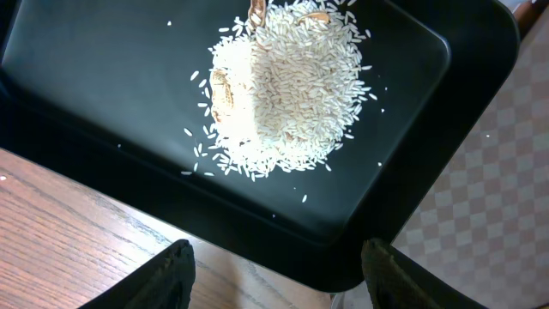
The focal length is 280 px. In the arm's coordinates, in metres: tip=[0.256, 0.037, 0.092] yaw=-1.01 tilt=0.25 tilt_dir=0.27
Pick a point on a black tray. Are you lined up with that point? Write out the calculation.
Black tray: pixel (99, 93)
Spot straight below the gripper: (264, 173)
Offset right in the image ≈ -0.105 m
Offset up in the image ≈ 0.053 m
Image right, in the arm's axes = (cos(yaw), sin(yaw)) = (cos(-1.01), sin(-1.01)) = (0.532, -0.847)
Image up, in the arm's axes = (-sin(yaw), cos(yaw)) = (0.847, 0.532)
Move = offset right × image right + offset up × image up = -0.105 × (0.532, -0.847) + 0.053 × (0.847, 0.532) = (-0.011, 0.117) m
Goal = tip + move = (0.256, 0.037) + (-0.011, 0.117) = (0.245, 0.154) m
Length of the move = √((-0.011)² + 0.117²) = 0.118 m
Lined up (within 0.02 m)? 0.118 ≥ 0.02, so no
